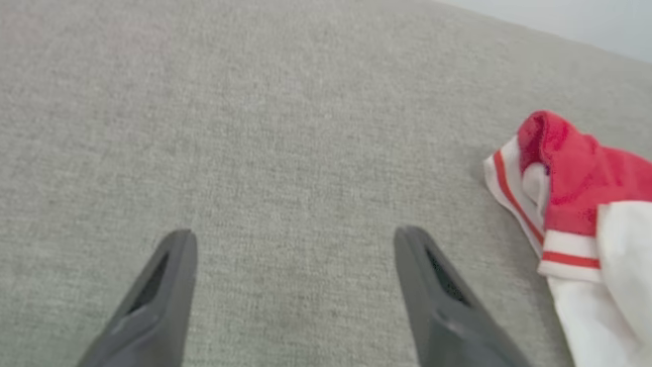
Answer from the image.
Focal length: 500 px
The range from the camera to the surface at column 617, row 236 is 17.6 centimeters.
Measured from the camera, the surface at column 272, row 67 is 24.5 centimeters away.
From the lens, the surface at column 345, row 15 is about 30.9 centimeters away.
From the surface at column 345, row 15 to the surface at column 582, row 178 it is 17.8 centimeters.
